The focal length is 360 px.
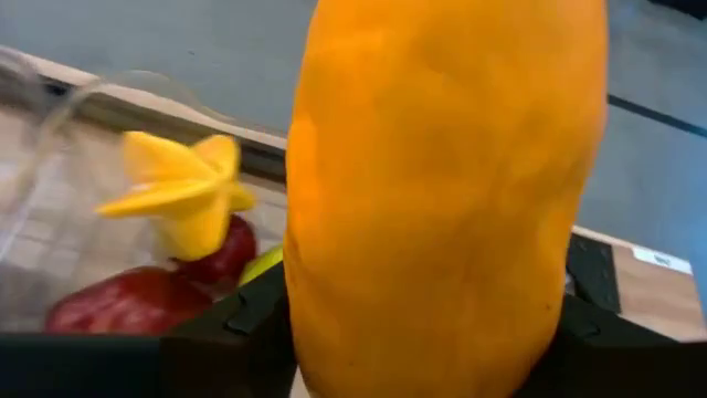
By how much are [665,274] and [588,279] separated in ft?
0.373

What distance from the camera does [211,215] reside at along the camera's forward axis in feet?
0.545

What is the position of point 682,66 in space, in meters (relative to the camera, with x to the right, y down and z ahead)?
(2.006, -0.817, 2.180)

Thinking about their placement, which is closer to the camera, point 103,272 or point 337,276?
point 337,276

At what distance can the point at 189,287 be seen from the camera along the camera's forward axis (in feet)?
0.582

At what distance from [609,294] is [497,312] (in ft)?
1.006

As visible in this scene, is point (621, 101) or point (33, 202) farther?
point (621, 101)

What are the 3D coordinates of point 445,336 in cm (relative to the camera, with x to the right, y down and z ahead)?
(1.6, 2.3, 6.1)

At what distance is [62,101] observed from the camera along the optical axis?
0.262 meters

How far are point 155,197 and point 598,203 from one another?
1.846 meters

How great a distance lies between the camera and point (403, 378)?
6.5 centimetres

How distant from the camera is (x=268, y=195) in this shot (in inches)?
11.18

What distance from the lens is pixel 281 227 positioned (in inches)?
10.92

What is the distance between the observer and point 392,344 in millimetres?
62

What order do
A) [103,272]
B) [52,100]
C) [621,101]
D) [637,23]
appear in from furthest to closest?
1. [637,23]
2. [621,101]
3. [52,100]
4. [103,272]

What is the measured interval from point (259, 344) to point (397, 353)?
0.95 inches

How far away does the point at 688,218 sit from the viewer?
5.536 ft
